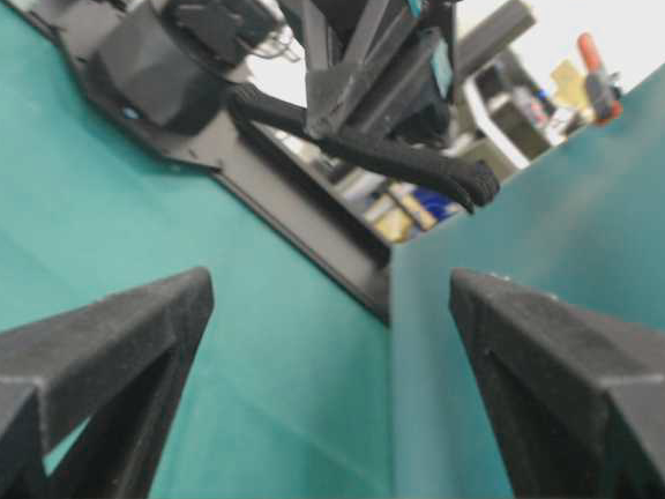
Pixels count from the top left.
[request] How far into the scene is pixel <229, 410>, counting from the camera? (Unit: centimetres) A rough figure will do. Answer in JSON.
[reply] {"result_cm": 56}
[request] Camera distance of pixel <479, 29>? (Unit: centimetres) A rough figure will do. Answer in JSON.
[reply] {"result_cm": 278}
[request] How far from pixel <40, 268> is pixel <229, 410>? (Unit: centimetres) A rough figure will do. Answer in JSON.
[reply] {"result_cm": 17}
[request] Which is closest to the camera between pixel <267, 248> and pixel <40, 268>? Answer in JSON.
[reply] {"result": "pixel <40, 268>"}
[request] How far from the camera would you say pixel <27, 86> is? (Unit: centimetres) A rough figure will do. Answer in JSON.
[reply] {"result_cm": 60}
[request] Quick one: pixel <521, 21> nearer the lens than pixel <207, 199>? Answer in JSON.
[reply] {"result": false}
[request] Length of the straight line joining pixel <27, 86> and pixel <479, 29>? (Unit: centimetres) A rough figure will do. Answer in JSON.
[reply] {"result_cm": 241}
